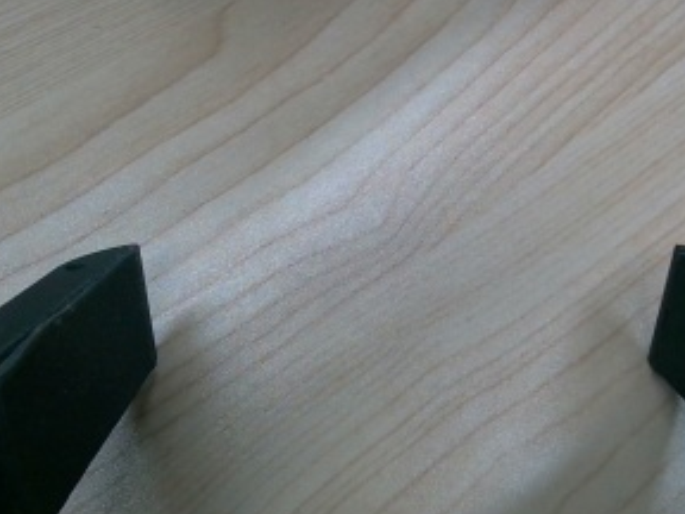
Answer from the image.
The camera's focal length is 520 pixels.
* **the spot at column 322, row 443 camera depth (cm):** 8.8
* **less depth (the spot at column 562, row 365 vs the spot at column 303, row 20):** spot at column 562, row 365
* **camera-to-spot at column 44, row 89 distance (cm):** 12.3
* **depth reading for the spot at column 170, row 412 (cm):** 9.0
